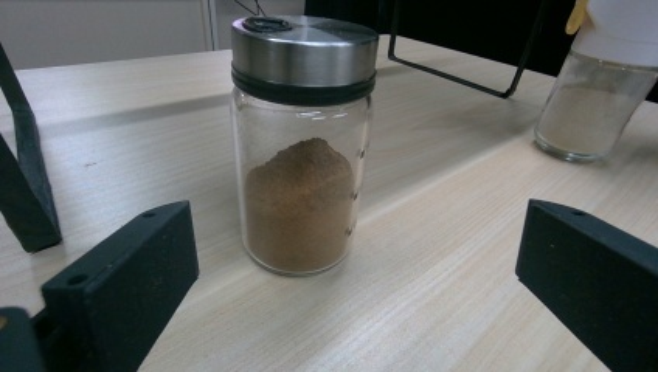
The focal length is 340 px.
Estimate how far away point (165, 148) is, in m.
0.239
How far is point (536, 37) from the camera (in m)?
0.343
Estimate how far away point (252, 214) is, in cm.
14.4
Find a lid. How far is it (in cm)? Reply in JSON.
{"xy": [304, 58], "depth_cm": 10.5}
